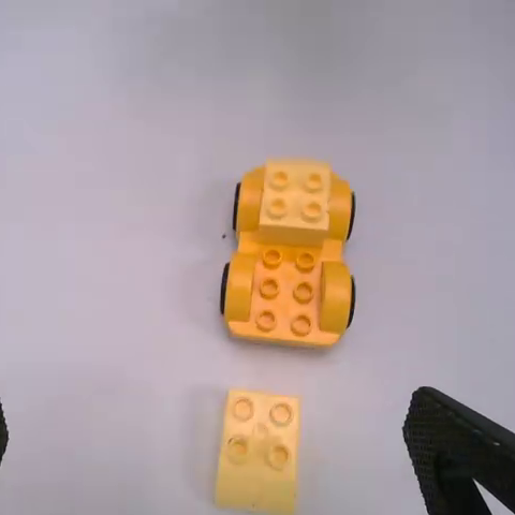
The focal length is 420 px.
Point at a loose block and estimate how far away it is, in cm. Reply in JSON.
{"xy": [259, 462], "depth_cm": 16.9}
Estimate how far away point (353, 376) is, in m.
0.200
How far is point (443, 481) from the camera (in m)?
0.082
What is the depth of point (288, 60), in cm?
29.3
